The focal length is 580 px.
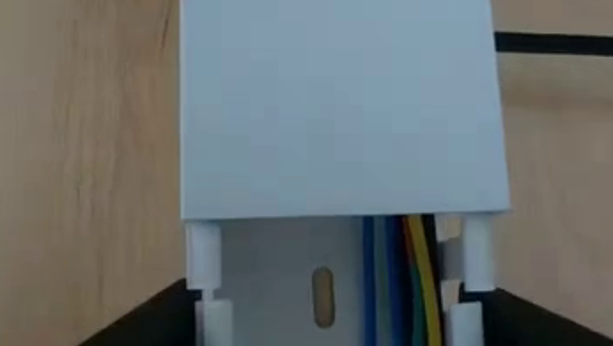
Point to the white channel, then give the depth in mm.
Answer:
[332, 91], 94 mm

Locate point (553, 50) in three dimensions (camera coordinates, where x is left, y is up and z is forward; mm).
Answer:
(-63, 31, 151)

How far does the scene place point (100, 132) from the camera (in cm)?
14.3

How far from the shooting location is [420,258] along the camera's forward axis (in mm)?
108

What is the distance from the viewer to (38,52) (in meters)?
0.145

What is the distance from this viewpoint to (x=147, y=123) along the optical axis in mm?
145

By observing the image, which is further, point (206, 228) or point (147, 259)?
point (147, 259)

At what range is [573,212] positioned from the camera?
0.501 ft

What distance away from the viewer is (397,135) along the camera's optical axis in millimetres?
93

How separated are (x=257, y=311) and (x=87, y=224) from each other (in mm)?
51

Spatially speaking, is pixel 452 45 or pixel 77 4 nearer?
pixel 452 45

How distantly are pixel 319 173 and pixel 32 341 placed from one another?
86mm

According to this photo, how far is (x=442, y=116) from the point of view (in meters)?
0.094

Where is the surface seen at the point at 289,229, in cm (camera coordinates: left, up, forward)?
(0.4, -1.2, 11.8)

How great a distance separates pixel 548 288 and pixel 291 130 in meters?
0.092

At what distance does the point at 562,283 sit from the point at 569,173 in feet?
0.096

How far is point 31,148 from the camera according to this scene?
0.457 feet
